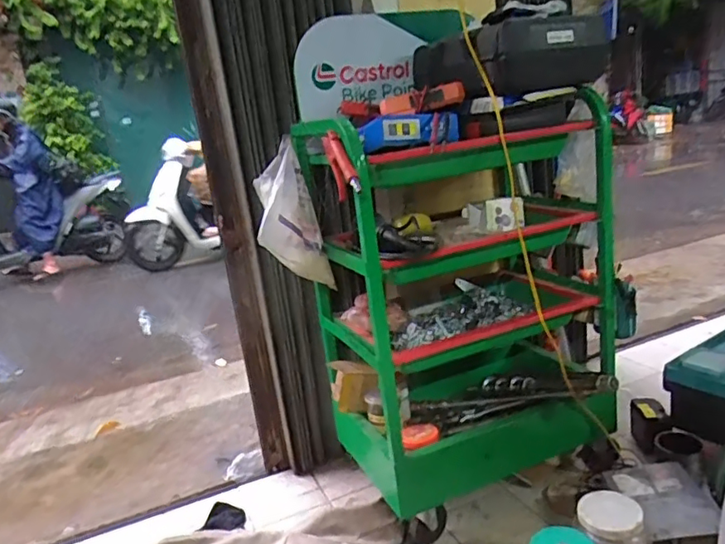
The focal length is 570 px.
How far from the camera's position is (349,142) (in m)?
0.99

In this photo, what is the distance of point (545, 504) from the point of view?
132.9 centimetres

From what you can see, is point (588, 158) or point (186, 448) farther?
point (186, 448)

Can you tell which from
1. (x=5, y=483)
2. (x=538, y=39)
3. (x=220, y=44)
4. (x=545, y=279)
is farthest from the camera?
(x=5, y=483)

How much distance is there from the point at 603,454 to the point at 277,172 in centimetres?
100.0

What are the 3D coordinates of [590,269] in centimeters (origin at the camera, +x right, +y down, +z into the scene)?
(55.0, -0.7, 137.6)

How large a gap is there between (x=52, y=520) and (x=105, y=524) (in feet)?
0.61

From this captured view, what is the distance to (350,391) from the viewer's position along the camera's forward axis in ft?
4.41

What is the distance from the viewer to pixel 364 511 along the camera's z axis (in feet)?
4.11

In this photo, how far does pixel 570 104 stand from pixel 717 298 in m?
1.74

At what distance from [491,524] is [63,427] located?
5.152 feet

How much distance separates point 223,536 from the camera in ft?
3.99

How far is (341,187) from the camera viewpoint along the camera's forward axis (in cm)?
99.1

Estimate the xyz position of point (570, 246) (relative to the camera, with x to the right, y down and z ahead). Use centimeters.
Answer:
(49.2, -6.0, 135.1)

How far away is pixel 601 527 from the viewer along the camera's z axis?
1.01 metres

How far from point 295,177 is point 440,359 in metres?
0.49

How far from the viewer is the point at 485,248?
1.17 m

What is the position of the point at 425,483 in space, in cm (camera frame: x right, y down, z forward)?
(13.1, 43.9, 118.4)

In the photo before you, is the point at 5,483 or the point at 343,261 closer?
the point at 343,261

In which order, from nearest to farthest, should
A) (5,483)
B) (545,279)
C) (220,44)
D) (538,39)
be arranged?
(538,39)
(220,44)
(545,279)
(5,483)

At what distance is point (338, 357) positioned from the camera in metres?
1.43

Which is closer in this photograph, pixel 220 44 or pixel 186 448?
pixel 220 44

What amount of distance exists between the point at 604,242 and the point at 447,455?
0.60m
